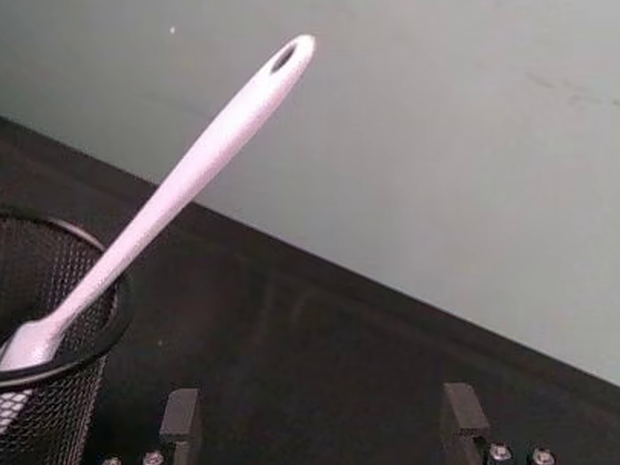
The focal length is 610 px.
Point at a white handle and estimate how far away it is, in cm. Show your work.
Location: (254, 103)
Edges: (54, 323), (313, 39)
Size in the image = √((313 - 54)² + (323 - 39)²) = 384 px
True size ≈ 12.9 cm
Distance = focal length × true size / size in the image = 610 × 12.9 / 384 = 20.5 cm
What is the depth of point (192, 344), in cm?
34.1
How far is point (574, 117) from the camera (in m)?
0.657
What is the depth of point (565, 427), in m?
0.373
